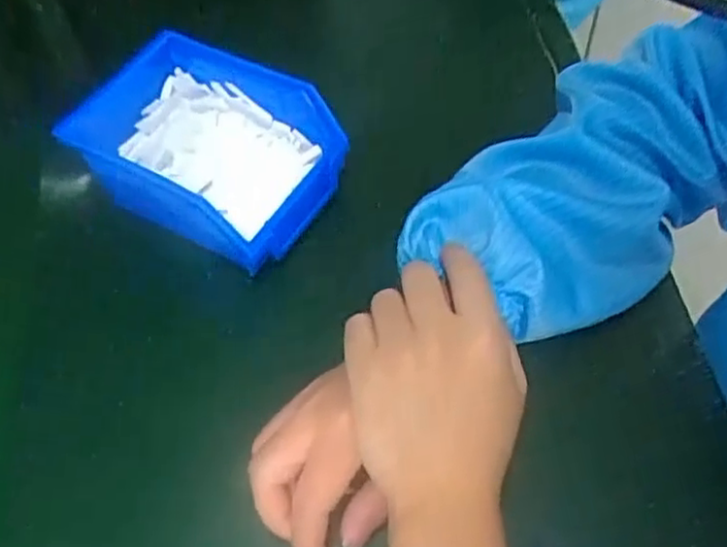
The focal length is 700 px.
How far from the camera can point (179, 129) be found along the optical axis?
454 millimetres

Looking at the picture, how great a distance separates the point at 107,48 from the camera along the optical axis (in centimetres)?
45.6

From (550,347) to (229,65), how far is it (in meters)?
0.26

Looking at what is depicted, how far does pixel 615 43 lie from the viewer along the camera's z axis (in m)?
1.10

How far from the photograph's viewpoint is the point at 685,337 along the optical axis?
386mm

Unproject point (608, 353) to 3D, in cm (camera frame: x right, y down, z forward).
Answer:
(13.6, 4.4, 38.8)

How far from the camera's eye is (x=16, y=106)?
0.51 metres

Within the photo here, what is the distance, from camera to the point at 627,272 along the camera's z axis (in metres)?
0.38

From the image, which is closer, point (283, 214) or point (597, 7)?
point (283, 214)

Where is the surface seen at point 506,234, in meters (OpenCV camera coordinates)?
(0.073, -0.020, 0.362)

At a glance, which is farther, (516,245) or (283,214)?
(283,214)

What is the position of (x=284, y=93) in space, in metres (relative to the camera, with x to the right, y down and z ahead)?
(-0.049, -0.111, 0.441)

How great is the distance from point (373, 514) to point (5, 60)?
381 mm

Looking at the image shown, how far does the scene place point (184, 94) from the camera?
18.29 inches

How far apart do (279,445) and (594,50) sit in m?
0.96

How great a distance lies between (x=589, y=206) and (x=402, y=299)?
11.6 centimetres

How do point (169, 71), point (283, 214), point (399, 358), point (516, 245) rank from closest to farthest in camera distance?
point (399, 358) → point (516, 245) → point (283, 214) → point (169, 71)

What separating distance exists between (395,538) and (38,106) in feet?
1.29

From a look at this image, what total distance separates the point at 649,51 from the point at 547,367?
190mm

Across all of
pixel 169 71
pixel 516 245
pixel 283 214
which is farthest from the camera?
pixel 169 71

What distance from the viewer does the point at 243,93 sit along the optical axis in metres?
0.45

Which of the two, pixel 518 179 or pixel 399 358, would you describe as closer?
pixel 399 358

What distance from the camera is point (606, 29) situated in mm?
1096
